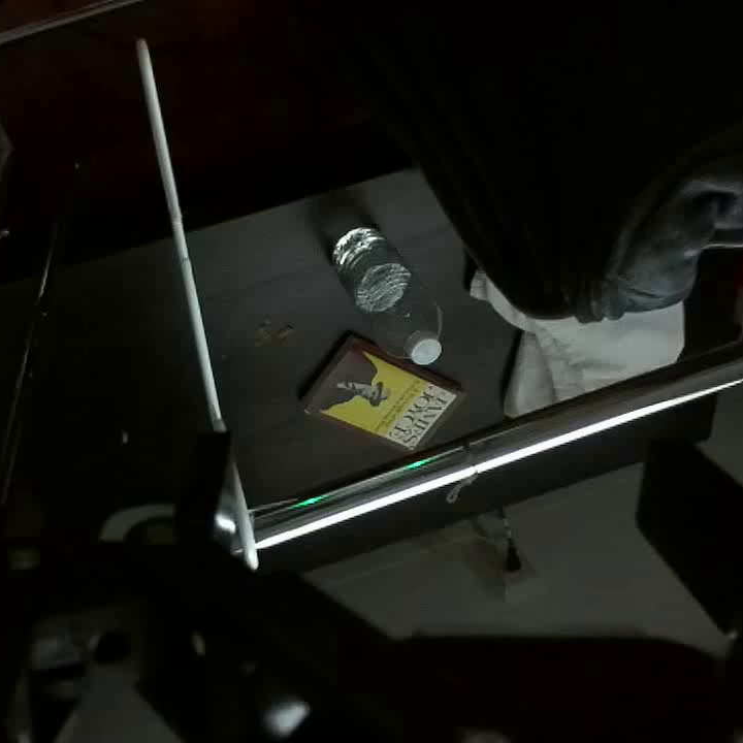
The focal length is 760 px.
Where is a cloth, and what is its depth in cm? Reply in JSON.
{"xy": [579, 357], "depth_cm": 88.6}
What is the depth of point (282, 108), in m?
1.149
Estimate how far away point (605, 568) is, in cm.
144.1
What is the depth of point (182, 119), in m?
1.126
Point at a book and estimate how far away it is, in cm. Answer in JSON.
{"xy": [377, 395], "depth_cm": 90.9}
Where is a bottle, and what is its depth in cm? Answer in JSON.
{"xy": [386, 290], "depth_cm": 75.1}
